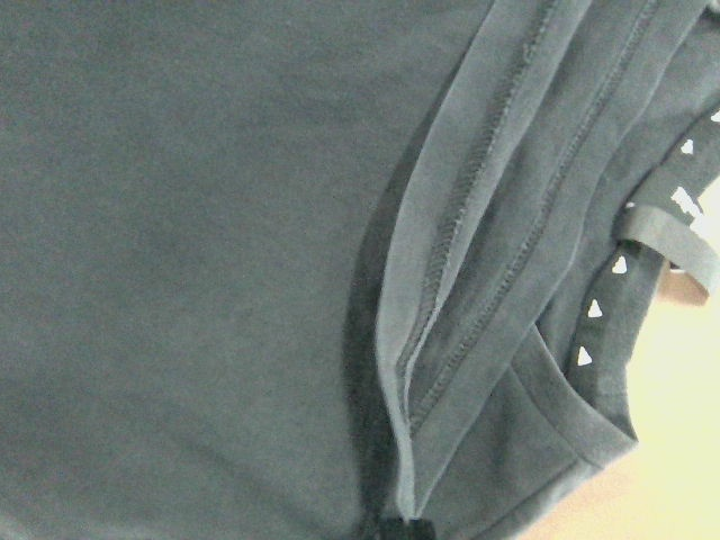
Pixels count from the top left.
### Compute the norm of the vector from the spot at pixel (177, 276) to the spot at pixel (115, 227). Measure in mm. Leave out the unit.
26

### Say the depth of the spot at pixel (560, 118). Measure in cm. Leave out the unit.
19.9

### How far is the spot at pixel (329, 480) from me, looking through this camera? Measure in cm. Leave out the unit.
18.4

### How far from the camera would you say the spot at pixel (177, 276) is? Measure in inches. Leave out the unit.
7.0

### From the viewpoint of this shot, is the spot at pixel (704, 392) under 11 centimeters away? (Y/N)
N

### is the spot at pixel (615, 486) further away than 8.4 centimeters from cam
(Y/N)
Y

